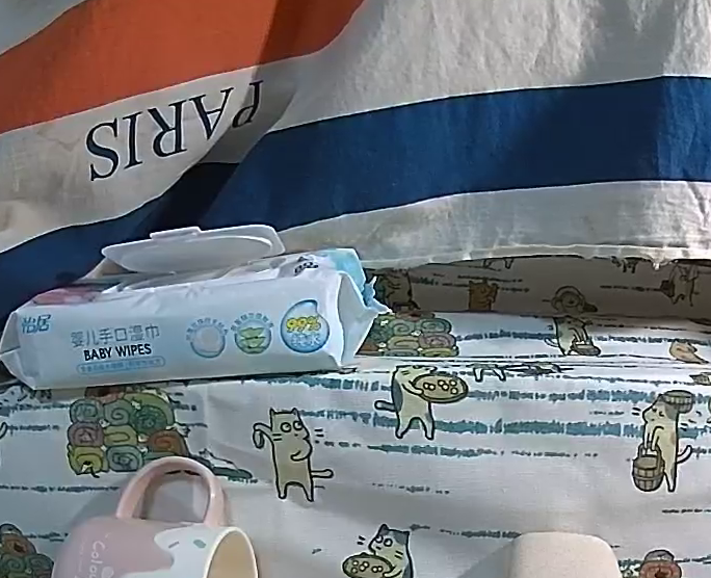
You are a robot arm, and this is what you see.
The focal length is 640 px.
1. distance camera the point at 616,154
34.9 centimetres
2. Could you check which is nearer to the camera, the point at 445,248 or the point at 69,149?
the point at 69,149
3. I need to know: is the point at 399,105 over 60 centimetres from the camera?
no
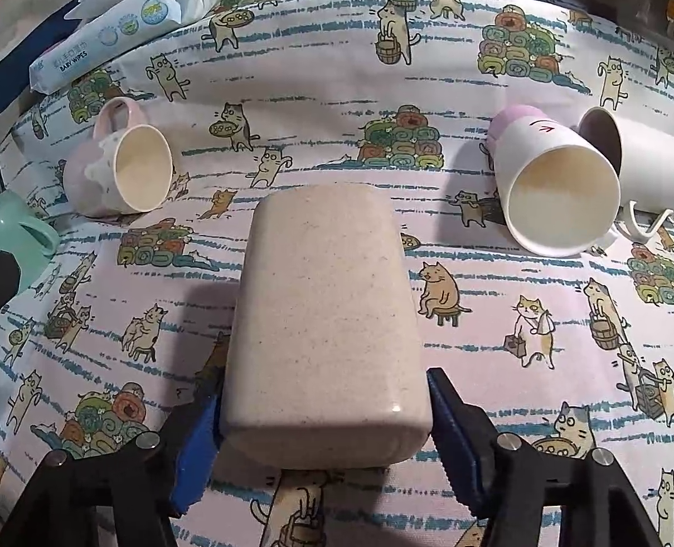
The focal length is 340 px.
4. distance camera the point at 464,76
22.6 centimetres
5. Could you check which is nearer to the camera, the point at 584,365 or the point at 318,460?
the point at 318,460
6. I need to know: is the point at 174,389 over 8 centimetres from the camera?
yes
